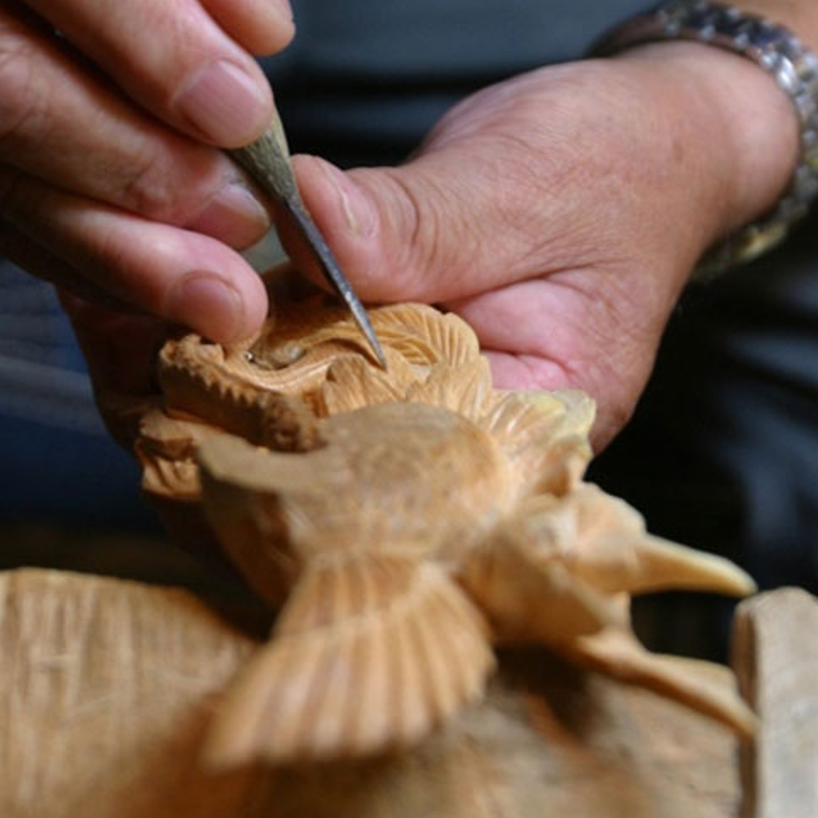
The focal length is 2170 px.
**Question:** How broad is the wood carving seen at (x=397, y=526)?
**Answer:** 7.5 centimetres

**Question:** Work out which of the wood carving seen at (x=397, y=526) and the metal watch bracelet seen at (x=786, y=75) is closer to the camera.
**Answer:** The wood carving

